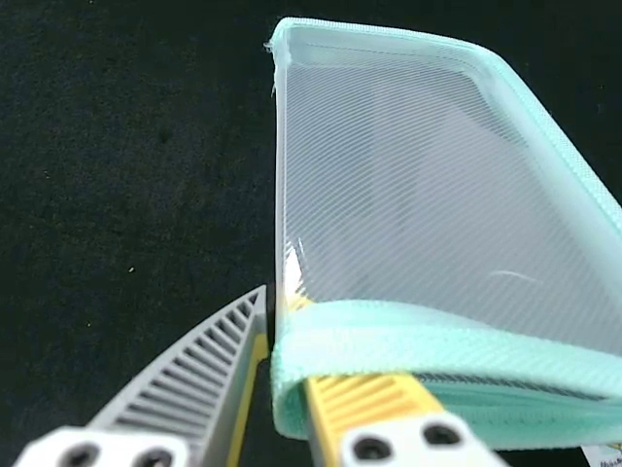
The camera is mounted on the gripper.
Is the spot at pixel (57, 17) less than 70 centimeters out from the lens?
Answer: yes
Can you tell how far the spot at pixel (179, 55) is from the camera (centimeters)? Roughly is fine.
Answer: 30 centimeters
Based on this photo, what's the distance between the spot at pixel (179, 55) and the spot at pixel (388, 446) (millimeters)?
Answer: 292 millimeters
